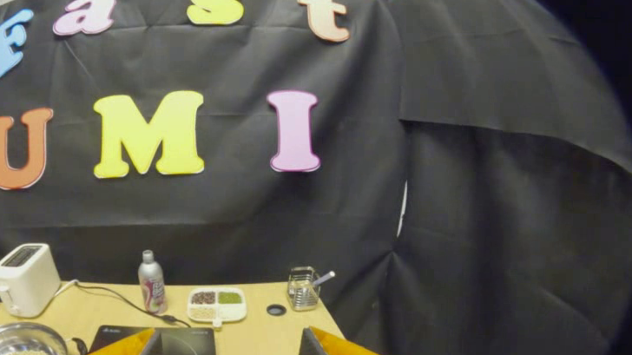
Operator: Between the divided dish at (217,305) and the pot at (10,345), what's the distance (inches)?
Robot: 22 inches
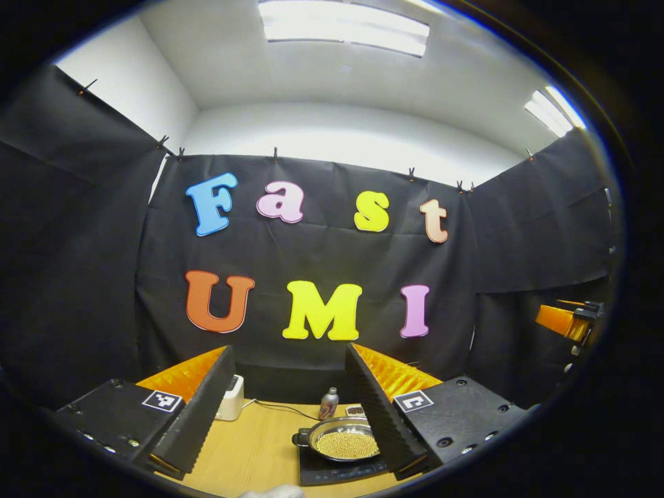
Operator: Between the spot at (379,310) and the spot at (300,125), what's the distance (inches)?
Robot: 55 inches
